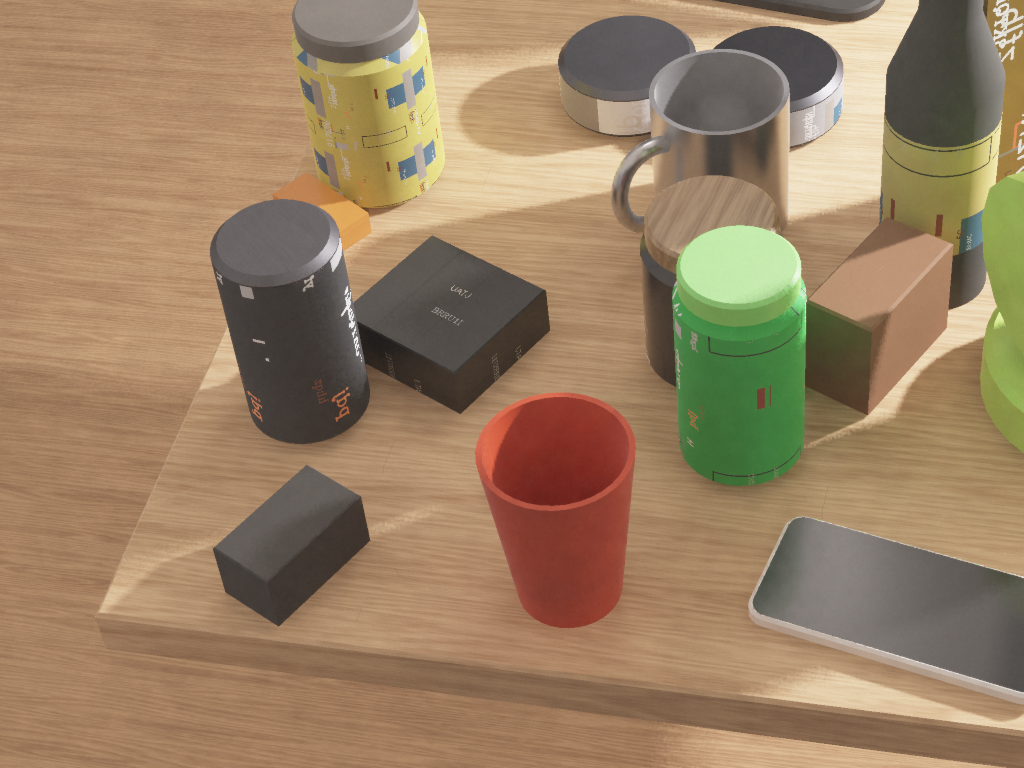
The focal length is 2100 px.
Input: Pick the nearer of the mug located at (714, 106) and the box located at (292, 544).
Output: Looks like the box.
Input: Tell me which of the can located at (617, 72) and the spot at (743, 209) is more distant from the lens.
Output: That's the can located at (617, 72).
Input: Tell me how far into the scene the spot at (737, 371) sits, measured from the camera. I need it in mm.
Output: It's roughly 1007 mm from the lens.
Input: Is the distance from the camera to the spot at (79, 273) smaller than the distance from the camera to the spot at (593, 590)?
Output: nope
Input: Give me the depth of the spot at (265, 517). I need it in mm.
Output: Approximately 1038 mm.
Input: Which is closest to the camera between the spot at (18, 321) and the spot at (320, 555)?
Output: Looks like the spot at (320, 555).
Input: What's the distance between the spot at (737, 371) and the mug located at (714, 106)? I need it in mm.
Output: Close to 256 mm.
